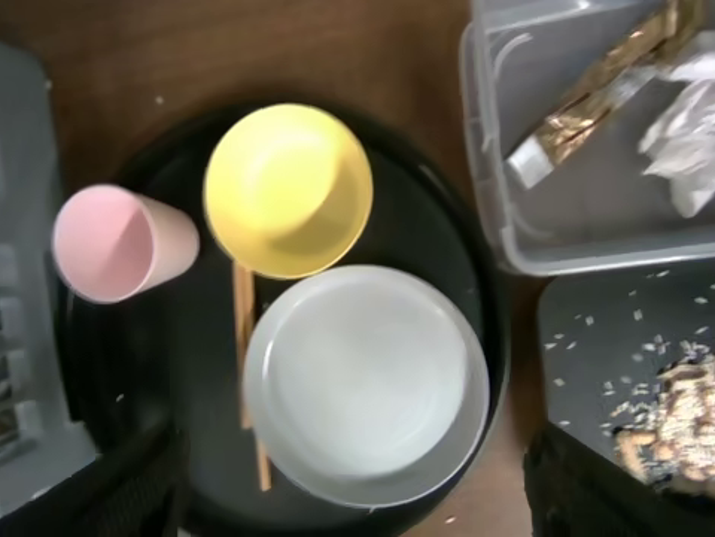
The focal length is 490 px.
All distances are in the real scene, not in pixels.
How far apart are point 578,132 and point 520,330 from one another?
0.147 meters

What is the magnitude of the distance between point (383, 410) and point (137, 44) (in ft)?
1.198

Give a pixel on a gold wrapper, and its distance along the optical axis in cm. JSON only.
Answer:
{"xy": [596, 90], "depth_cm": 32.7}

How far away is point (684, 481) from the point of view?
35.3 cm

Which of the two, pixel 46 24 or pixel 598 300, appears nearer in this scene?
pixel 598 300

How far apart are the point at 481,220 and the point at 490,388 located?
12.5 centimetres

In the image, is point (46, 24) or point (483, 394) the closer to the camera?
point (483, 394)

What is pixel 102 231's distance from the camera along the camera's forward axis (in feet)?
1.096

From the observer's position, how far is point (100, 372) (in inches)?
16.42

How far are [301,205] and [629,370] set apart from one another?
275 mm

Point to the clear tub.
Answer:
(596,209)

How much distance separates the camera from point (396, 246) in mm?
373

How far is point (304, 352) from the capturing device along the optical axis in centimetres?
38.9

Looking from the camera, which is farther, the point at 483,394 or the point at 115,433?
the point at 115,433

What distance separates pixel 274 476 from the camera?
0.401 meters

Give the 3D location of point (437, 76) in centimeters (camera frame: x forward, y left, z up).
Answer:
(36.7, -6.1, 14.6)

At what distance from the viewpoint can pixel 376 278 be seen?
370mm

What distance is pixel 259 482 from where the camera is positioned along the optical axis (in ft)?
1.323

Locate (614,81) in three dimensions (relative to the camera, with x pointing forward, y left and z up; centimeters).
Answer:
(32.4, -17.3, 12.6)
